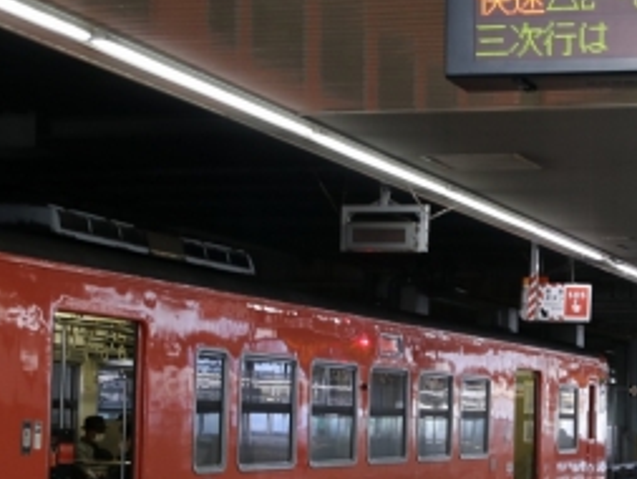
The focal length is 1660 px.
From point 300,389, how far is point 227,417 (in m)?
1.35

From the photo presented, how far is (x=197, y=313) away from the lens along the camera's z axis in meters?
11.2

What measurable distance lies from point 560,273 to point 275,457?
13951 millimetres

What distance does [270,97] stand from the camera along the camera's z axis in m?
9.98

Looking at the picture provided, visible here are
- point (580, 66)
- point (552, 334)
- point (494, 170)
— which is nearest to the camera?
point (580, 66)

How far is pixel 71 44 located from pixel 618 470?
20645 mm

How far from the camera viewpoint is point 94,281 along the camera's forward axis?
32.8 feet

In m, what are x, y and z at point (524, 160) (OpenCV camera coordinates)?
(1.49, -0.58, 12.02)

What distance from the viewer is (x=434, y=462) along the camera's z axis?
15643 millimetres

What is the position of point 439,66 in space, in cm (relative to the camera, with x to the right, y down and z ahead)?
(65, -93, 898)

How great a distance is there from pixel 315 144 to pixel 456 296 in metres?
18.5

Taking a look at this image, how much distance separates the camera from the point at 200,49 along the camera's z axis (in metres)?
8.83

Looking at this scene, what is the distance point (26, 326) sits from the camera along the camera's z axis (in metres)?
9.30

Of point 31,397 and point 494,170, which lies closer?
point 31,397

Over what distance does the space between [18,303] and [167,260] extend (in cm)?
216

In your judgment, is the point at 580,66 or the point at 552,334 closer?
the point at 580,66

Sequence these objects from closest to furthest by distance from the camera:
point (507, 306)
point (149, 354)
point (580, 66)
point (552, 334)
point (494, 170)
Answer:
1. point (580, 66)
2. point (149, 354)
3. point (494, 170)
4. point (507, 306)
5. point (552, 334)

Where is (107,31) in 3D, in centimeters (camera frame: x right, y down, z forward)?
(-104, -103, 847)

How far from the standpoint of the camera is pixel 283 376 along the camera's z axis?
1250 centimetres

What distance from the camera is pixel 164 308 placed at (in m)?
10.8

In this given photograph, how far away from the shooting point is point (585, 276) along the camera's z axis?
2523 centimetres

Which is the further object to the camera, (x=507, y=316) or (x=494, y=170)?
(x=507, y=316)

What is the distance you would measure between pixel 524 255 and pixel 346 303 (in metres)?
8.97
